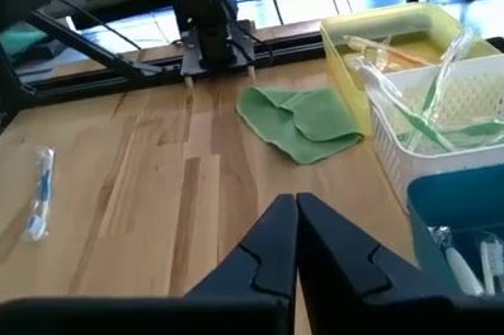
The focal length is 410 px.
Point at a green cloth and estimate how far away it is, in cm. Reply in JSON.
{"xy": [300, 119], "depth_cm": 54.2}
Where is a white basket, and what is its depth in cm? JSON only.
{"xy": [503, 84], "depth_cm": 46.0}
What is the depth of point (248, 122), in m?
0.569
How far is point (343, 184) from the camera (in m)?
0.446
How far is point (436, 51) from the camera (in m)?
0.645
